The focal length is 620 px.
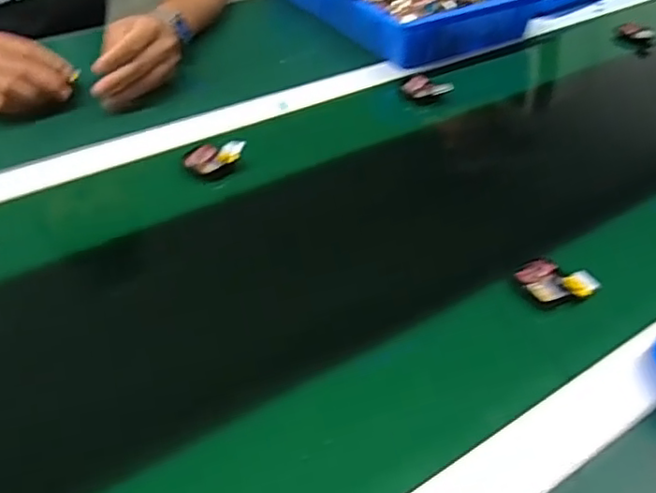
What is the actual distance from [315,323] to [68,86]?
0.363 metres

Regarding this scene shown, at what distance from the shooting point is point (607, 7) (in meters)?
0.878

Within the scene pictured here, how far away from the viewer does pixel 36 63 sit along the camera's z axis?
0.617 meters

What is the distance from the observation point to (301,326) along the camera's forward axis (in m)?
0.678

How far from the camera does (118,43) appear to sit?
0.636 metres

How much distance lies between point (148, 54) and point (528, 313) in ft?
1.515

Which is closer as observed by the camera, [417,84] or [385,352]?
[385,352]

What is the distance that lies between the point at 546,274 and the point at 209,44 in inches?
21.44

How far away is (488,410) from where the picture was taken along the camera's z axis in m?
0.395

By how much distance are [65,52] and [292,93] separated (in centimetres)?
36.1

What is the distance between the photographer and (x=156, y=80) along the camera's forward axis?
0.661 meters

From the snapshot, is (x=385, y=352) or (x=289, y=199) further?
(x=289, y=199)

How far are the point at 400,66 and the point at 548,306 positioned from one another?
38.7cm

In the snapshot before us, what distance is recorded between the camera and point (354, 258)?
0.675 meters

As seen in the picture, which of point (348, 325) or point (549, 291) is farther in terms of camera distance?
point (348, 325)

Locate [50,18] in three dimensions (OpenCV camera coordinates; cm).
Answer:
(-39.7, -32.6, 87.6)

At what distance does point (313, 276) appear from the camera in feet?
2.231

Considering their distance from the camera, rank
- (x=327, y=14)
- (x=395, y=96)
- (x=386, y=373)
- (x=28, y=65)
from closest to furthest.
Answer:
(x=386, y=373), (x=28, y=65), (x=395, y=96), (x=327, y=14)

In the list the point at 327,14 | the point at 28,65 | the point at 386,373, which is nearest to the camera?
the point at 386,373

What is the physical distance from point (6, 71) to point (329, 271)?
0.381 meters

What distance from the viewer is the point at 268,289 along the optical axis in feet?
2.245

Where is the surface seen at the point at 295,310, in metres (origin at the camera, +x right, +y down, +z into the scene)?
(-0.036, 0.069, 0.680)

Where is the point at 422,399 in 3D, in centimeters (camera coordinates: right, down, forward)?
(6.2, 9.9, 40.8)
